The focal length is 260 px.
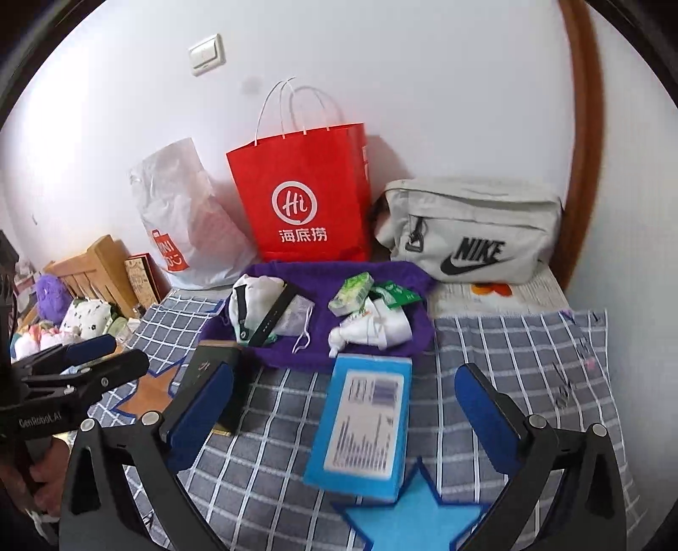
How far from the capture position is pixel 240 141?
1.554 feet

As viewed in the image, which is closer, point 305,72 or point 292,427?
point 292,427

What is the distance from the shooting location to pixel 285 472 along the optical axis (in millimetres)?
243

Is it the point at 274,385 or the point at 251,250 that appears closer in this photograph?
the point at 274,385

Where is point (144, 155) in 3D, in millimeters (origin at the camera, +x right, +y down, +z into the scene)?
(-565, -375, 502)

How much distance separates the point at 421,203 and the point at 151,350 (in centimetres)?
58.3

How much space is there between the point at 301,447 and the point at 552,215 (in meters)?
0.551

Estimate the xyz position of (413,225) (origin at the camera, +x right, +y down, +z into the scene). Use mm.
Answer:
(118, -108, 429)

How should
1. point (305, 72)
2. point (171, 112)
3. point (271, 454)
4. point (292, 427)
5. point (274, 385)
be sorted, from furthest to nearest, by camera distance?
point (171, 112), point (305, 72), point (274, 385), point (292, 427), point (271, 454)

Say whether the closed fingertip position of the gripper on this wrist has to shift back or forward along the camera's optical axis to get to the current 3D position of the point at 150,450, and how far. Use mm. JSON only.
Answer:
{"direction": "back", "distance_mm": 82}

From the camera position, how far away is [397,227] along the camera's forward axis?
44.9cm

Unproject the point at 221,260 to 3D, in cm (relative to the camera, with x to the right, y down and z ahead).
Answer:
(-24.9, -5.8, 48.8)

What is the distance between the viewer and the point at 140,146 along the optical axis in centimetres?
48.3

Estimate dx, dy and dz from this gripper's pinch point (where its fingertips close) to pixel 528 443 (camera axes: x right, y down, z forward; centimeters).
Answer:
(5.6, 1.2, -7.4)

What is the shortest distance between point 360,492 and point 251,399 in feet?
0.679

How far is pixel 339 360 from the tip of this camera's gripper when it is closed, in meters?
0.173

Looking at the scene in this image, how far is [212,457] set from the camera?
0.843ft

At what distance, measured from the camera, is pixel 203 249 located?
1.464ft

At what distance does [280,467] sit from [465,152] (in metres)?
0.601

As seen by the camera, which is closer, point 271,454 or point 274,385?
point 271,454

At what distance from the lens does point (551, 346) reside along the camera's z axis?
0.307 metres

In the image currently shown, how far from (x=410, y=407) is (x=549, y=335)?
263 millimetres

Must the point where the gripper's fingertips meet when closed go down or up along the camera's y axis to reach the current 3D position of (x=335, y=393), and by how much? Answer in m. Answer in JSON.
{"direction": "down", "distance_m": 0.076}

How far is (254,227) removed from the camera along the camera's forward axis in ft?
1.604

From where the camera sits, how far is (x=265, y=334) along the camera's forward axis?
0.389 metres

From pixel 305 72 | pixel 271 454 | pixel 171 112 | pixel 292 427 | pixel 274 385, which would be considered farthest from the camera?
pixel 171 112

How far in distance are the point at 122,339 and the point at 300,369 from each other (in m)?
0.770
